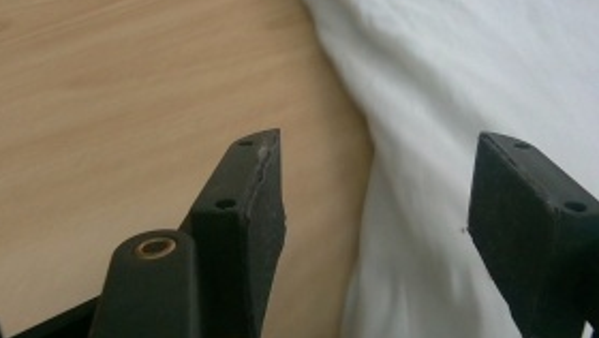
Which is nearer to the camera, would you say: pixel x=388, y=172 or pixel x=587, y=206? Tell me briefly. Looks like pixel x=587, y=206.
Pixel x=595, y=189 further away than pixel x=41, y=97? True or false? False
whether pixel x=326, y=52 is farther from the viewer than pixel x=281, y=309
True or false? True
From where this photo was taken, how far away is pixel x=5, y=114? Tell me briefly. Approximately 196 mm.
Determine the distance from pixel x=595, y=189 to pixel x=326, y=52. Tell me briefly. I'd say 127 mm.
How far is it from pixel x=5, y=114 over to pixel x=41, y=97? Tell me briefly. approx 15 mm
